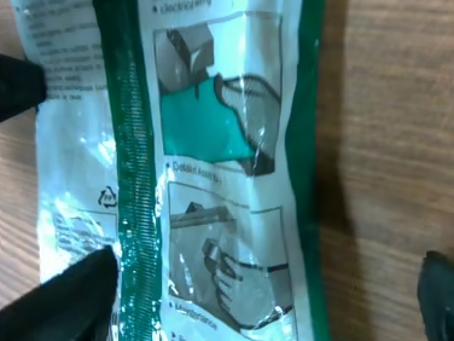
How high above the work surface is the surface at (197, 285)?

25mm.

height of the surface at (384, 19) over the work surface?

0mm.

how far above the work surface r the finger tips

27mm.

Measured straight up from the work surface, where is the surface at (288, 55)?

17mm.

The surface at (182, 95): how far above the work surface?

22mm.

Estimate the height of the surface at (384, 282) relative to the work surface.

0mm.

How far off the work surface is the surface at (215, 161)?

24mm.

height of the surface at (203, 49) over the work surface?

22mm.

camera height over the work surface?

104mm.

